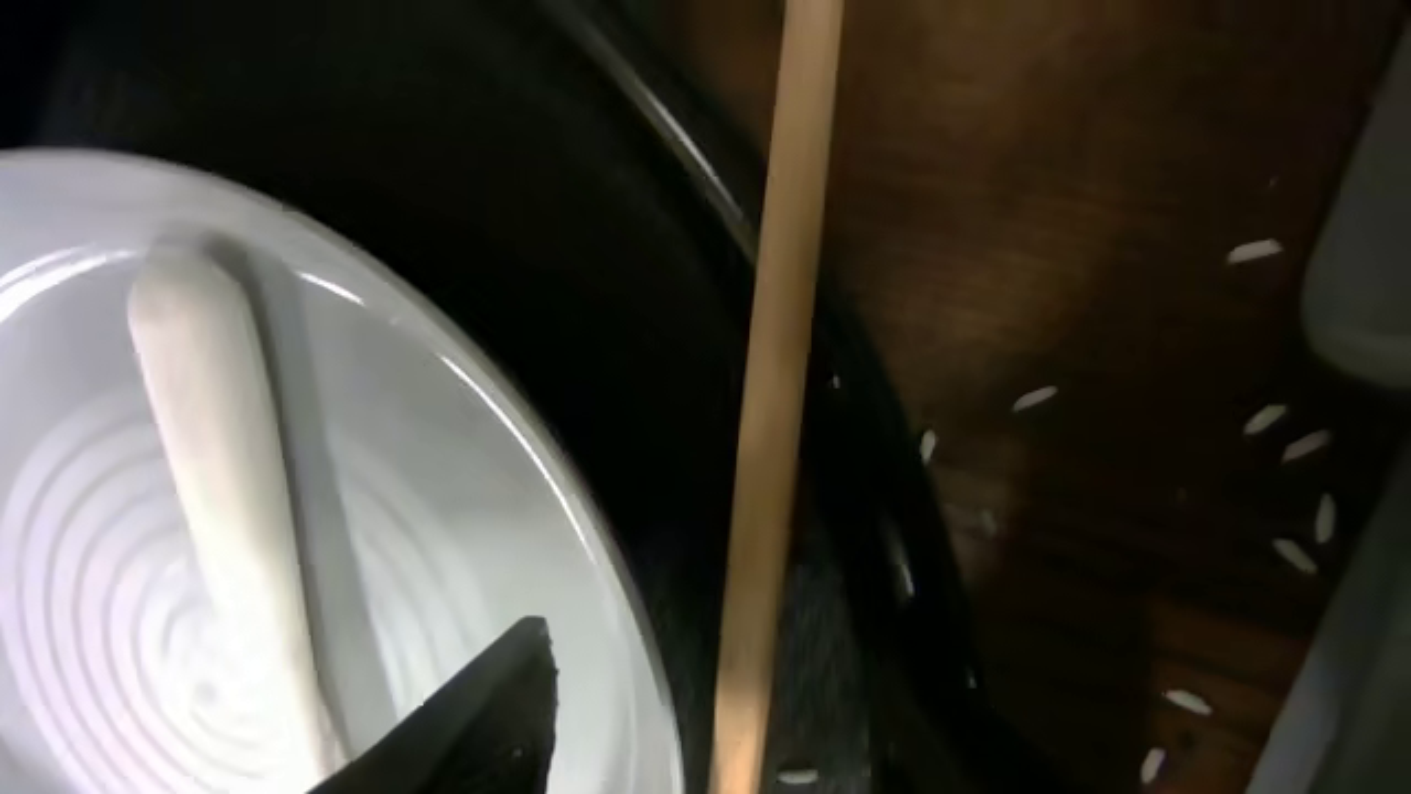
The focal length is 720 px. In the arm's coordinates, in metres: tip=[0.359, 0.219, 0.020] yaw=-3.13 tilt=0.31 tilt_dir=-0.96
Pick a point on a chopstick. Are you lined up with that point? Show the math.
Chopstick: at (772, 373)
Going straight down, the gripper lands at: (711, 619)
Offset right in the picture ~ 0.008 m
Offset up in the picture ~ 0.037 m
Picture right, in the arm's axes = (cos(yaw), sin(yaw)) = (cos(-3.13), sin(-3.13)) = (-1.000, -0.012)
Picture up, in the arm's axes = (-sin(yaw), cos(yaw)) = (0.012, -1.000)
Move = offset right * picture right + offset up * picture up = 0.008 * (-1.000, -0.012) + 0.037 * (0.012, -1.000) = (-0.008, -0.037) m
New position = tip + move = (0.359, 0.219) + (-0.008, -0.037) = (0.351, 0.182) m
Length of the move = sqrt((-0.008)**2 + (-0.037)**2) = 0.038 m
Lined up (within 0.02 m)? 0.038 >= 0.02, so no
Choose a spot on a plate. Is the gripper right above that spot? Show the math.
Plate: at (133, 574)
Going straight down, the gripper lands at: (711, 619)
Offset right in the picture ~ -0.123 m
Offset up in the picture ~ -0.011 m (measured in the arm's xy plane; from this camera angle, the point appears above the landing spot)
Picture right, in the arm's axes = (cos(yaw), sin(yaw)) = (cos(-3.13), sin(-3.13)) = (-1.000, -0.012)
Picture up, in the arm's axes = (-sin(yaw), cos(yaw)) = (0.012, -1.000)
Move = offset right * picture right + offset up * picture up = -0.123 * (-1.000, -0.012) + (-0.011) * (0.012, -1.000) = (0.123, 0.012) m
New position = tip + move = (0.359, 0.219) + (0.123, 0.012) = (0.482, 0.231) m
Length of the move = sqrt(0.123**2 + 0.012**2) = 0.124 m
Lined up (within 0.02 m)? 0.124 >= 0.02, so no
